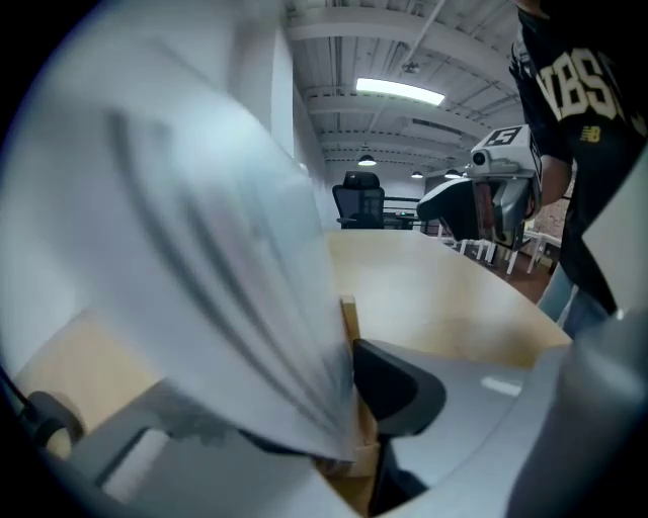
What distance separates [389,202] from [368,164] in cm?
132.3

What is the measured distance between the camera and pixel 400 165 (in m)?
4.025

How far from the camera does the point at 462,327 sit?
5.22 inches

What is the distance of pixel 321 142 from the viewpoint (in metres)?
3.539

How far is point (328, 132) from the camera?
131.80 inches

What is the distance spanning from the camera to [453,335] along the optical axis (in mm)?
126

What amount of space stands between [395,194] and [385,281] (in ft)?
16.621

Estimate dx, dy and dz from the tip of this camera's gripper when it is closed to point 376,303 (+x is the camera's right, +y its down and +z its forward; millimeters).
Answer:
(55, -1, 81)

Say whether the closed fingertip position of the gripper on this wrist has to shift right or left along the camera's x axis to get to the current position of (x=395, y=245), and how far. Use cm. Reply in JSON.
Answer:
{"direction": "right", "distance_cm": 19.8}

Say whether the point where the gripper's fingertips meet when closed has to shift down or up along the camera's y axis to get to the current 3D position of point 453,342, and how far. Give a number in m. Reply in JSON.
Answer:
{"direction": "down", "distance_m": 0.026}

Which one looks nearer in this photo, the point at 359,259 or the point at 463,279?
the point at 463,279

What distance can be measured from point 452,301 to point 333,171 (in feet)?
16.615

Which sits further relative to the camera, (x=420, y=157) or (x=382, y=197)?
(x=420, y=157)

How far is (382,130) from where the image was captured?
10.090ft

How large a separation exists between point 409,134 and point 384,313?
485.1 cm

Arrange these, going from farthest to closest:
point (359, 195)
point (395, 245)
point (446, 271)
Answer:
point (359, 195) → point (395, 245) → point (446, 271)

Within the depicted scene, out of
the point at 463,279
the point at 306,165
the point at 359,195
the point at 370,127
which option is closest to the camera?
the point at 463,279

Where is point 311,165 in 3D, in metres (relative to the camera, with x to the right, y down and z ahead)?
(-0.344, -2.030, 2.847)

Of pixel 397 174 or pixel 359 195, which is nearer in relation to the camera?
pixel 359 195

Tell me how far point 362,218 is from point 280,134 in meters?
0.956

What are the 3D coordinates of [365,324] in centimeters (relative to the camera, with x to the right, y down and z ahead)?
(4.0, 6.7, 15.8)

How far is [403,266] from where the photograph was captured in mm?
297

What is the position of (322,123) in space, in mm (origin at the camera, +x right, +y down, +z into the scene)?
(-131, -3334, 2910)

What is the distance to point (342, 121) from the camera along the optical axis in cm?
285.7

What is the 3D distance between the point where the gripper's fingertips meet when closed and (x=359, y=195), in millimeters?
1393

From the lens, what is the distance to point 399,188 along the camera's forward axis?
14.008 ft

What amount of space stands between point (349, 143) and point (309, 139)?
1693mm
